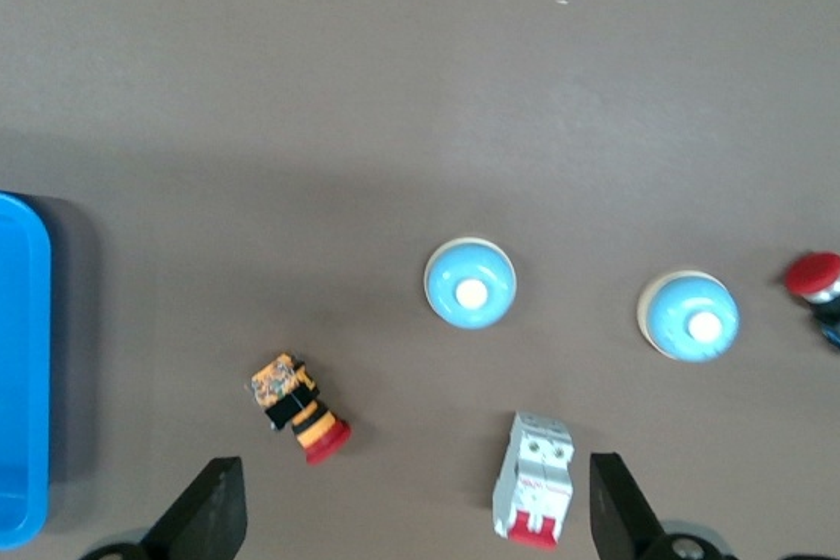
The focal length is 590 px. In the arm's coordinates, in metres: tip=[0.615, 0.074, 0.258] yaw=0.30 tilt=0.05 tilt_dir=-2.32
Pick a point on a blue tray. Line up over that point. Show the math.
Blue tray: at (8, 248)
Where the gripper would land: (449, 295)
Gap right in the picture ≈ -0.319 m
Gap up in the picture ≈ 0.030 m
Picture right, in the arm's axes = (cos(yaw), sin(yaw)) = (cos(0.30), sin(0.30)) = (0.955, 0.296)
Picture up, in the arm's axes = (-sin(yaw), cos(yaw)) = (-0.296, 0.955)
Move = gap right · picture right + gap up · picture up = -0.319 · (0.955, 0.296) + 0.030 · (-0.296, 0.955) = (-0.314, -0.066) m
New position = tip + move = (0.615, 0.074) + (-0.314, -0.066) = (0.301, 0.008) m
Length of the move = √((-0.314)² + (-0.066)²) = 0.321 m
Already lined up (within 0.02 m)? 0.321 ≥ 0.02, so no
